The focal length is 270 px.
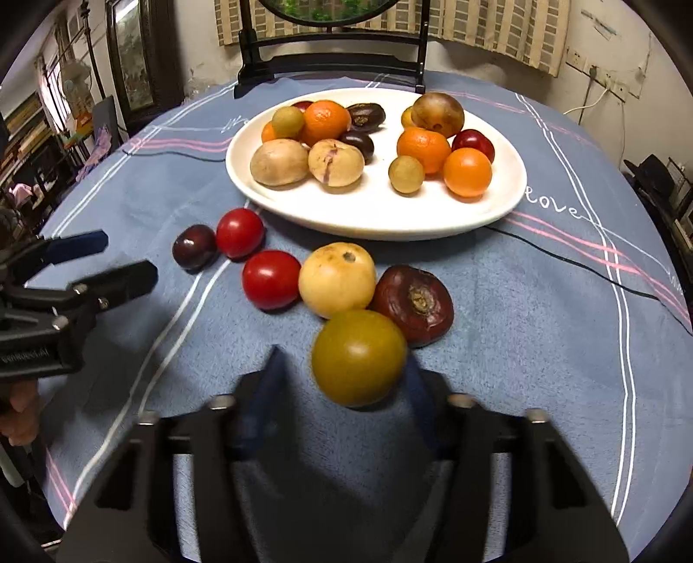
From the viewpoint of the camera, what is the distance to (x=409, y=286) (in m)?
0.125

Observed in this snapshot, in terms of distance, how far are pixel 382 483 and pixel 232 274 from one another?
5.57 inches

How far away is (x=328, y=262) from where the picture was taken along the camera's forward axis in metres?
0.118

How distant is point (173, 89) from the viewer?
37.46 inches

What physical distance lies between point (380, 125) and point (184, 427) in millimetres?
302

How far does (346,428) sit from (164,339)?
11.5 cm

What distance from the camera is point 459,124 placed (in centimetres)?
17.5

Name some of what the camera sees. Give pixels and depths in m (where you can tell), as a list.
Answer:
- brown fruit [416,305]: 0.121 m
- olive-green fruit [359,358]: 0.091 m
- dark plum [194,246]: 0.145 m
- pale yellow fruit [337,278]: 0.115 m
- white oval plate [376,217]

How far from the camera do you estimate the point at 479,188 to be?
0.166 meters

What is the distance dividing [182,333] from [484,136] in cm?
26.5

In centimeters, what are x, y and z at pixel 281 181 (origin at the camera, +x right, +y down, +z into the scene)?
(-4.5, -7.4, 18.1)

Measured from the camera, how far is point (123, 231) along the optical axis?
0.615ft

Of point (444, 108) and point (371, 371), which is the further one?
point (444, 108)

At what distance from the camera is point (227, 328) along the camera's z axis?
0.135 metres

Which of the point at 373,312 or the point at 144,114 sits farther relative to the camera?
the point at 144,114

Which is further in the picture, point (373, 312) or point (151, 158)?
point (151, 158)

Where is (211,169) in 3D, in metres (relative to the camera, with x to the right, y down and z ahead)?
(-0.133, -0.115, 0.228)

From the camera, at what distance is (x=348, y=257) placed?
0.121 m
